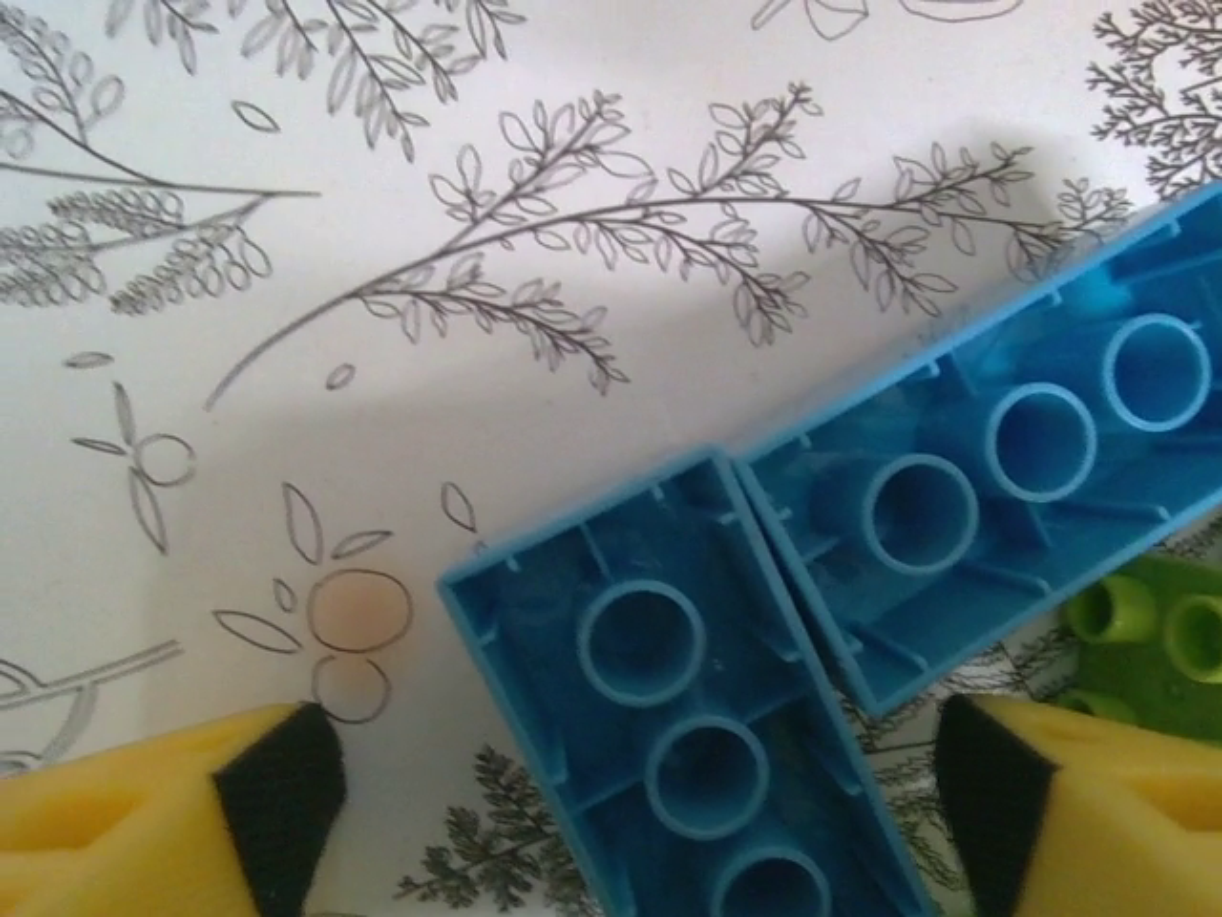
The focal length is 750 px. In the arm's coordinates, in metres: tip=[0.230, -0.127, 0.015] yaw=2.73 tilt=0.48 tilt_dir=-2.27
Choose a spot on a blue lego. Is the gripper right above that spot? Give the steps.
Blue lego: pixel (638, 640)
Where the gripper would land: (631, 731)
Error right in the picture: about 0.001 m
Error up in the picture: about 0.013 m
Picture right, in the arm's axes = (cos(yaw), sin(yaw)) = (cos(2.73), sin(2.73)) = (-0.916, 0.400)
Picture up, in the arm's axes = (-sin(yaw), cos(yaw)) = (-0.400, -0.916)
Move = error right * picture right + error up * picture up = 0.001 * (-0.916, 0.400) + 0.013 * (-0.400, -0.916) = (-0.006, -0.012) m
New position = tip + move = (0.230, -0.127) + (-0.006, -0.012) = (0.224, -0.139) m
Length of the move = sqrt((-0.006)^2 + (-0.012)^2) = 0.013 m
Lined up (within 0.02 m)? 0.013 < 0.02, so yes
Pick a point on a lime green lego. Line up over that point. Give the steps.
Lime green lego: pixel (1148, 621)
Where the gripper would land: (631, 731)
Error right in the picture: about 0.066 m
Error up in the picture: about 0.012 m
Picture right, in the arm's axes = (cos(yaw), sin(yaw)) = (cos(2.73), sin(2.73)) = (-0.916, 0.400)
Picture up, in the arm's axes = (-sin(yaw), cos(yaw)) = (-0.400, -0.916)
Move = error right * picture right + error up * picture up = 0.066 * (-0.916, 0.400) + 0.012 * (-0.400, -0.916) = (-0.065, 0.015) m
New position = tip + move = (0.230, -0.127) + (-0.065, 0.015) = (0.165, -0.112) m
Length of the move = sqrt((-0.065)^2 + 0.015^2) = 0.067 m
Already lined up (within 0.02 m)? 0.067 >= 0.02, so no
